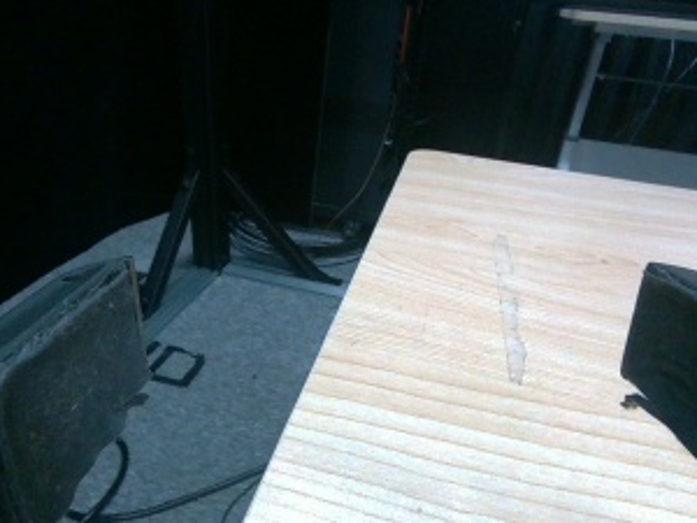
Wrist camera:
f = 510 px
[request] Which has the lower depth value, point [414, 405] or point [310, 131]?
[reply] Point [414, 405]
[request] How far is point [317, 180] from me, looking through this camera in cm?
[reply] Approx. 134.4 centimeters
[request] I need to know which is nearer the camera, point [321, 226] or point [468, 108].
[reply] Point [468, 108]
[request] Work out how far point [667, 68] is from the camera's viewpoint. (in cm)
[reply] Approx. 108.1 centimeters
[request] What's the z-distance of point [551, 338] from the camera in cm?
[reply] Approx. 24.3 centimeters
